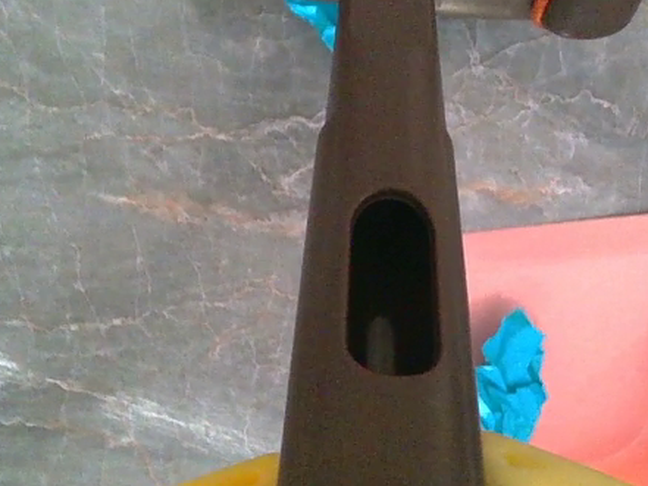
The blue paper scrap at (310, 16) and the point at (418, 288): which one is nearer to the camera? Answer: The point at (418, 288)
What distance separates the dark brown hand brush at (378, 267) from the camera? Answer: 8.2 cm
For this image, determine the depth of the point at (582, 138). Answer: 22.7 cm
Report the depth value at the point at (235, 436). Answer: 24.9 cm
